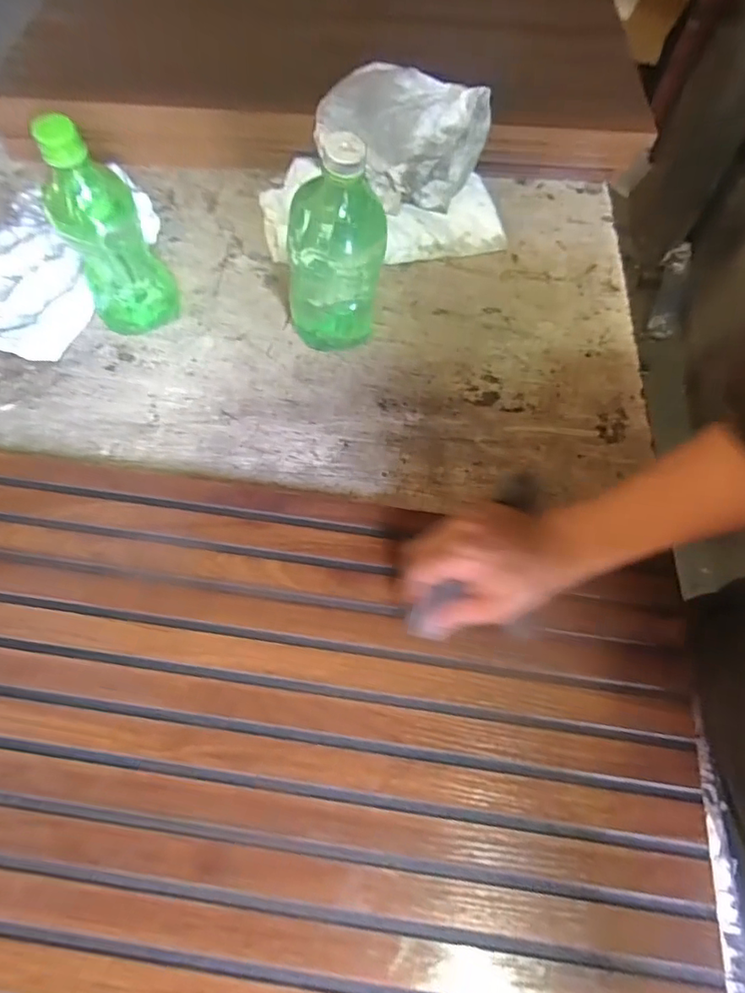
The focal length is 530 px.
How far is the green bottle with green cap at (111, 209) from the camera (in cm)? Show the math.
Edges: (44, 114), (154, 330)
True size ≈ 21.3 cm
Size in the image = √((154 − 44)² + (330 − 114)²) = 242 px
Depth = focal length × true size / size in the image = 530 × 21.3 / 242 = 46.6 cm
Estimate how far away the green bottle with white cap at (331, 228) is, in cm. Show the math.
Edges: (336, 132), (336, 350)
True size ≈ 18.8 cm
Size in the image = 350 − 132 = 218 px
Depth = focal length × true size / size in the image = 530 × 18.8 / 218 = 45.7 cm
